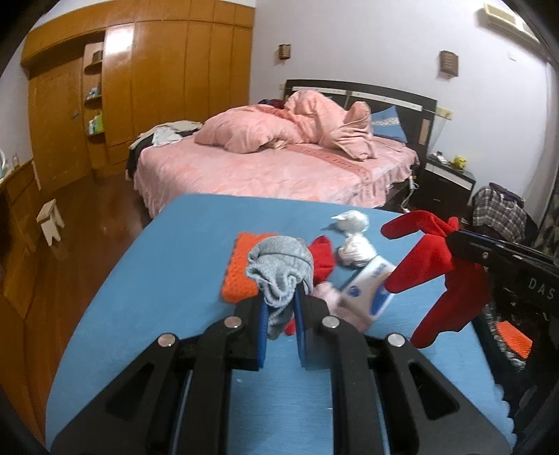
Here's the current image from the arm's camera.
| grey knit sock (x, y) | (280, 268) |
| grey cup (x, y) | grey cup not found |
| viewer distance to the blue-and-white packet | 0.243 m |
